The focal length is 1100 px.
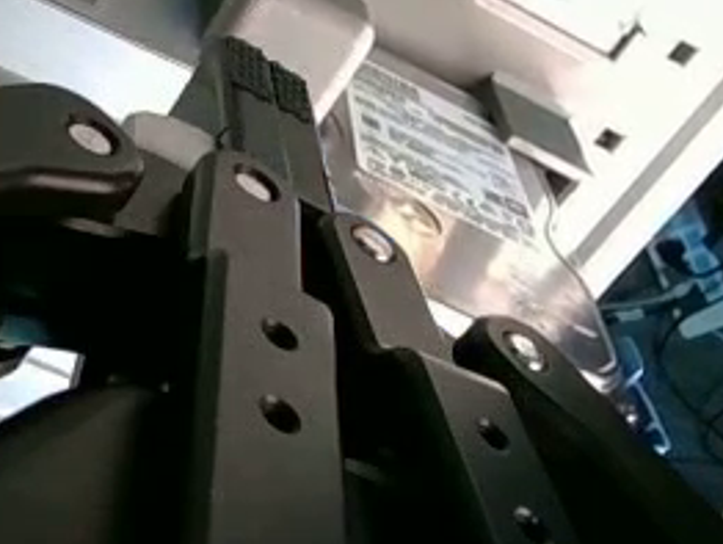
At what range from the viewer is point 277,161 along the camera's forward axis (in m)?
0.14

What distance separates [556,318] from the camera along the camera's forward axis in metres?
0.29

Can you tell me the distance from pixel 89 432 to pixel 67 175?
0.102 feet

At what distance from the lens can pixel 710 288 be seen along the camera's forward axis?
1492 millimetres

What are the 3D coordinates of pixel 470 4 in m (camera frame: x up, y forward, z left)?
(0.089, 0.368, -0.036)

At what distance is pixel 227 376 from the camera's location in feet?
0.28

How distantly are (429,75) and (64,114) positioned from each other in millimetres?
274

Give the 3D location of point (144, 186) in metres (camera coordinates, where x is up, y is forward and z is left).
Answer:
(0.010, 0.120, 0.024)

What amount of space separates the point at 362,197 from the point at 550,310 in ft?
0.18

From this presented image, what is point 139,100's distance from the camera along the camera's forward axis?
38.5 cm

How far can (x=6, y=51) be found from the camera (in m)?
0.37

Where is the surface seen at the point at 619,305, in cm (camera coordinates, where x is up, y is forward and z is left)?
(-4.0, 151.1, -33.1)

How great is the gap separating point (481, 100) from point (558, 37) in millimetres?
34

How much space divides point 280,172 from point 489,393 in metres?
0.05

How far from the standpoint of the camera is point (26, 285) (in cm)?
10.8

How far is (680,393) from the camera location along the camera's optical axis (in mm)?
1638

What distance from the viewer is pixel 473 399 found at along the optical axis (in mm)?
103
